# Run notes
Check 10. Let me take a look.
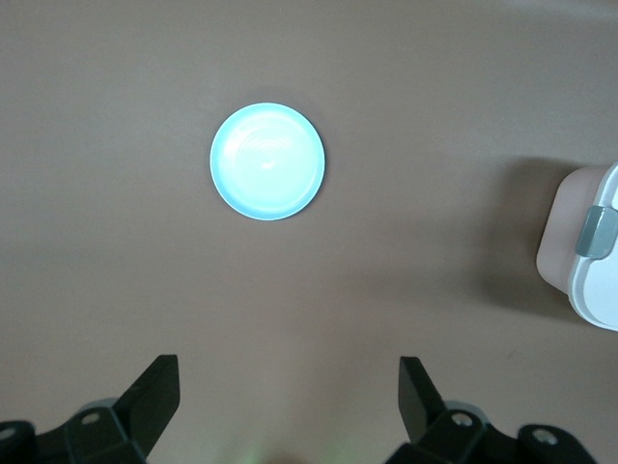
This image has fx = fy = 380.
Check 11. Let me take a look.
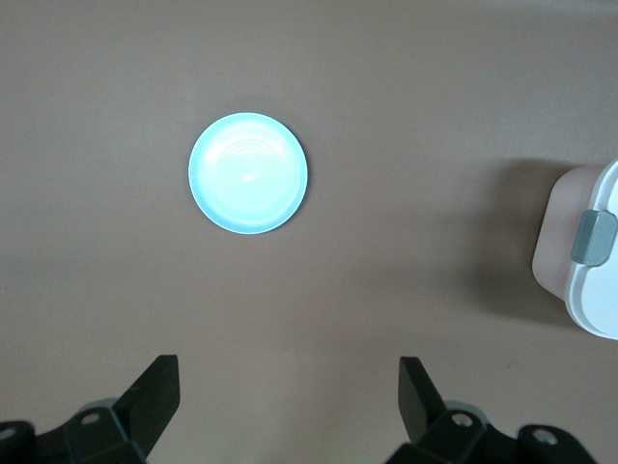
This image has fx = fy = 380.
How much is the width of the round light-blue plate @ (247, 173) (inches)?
7

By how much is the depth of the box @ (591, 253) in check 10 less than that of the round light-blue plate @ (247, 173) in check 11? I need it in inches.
5

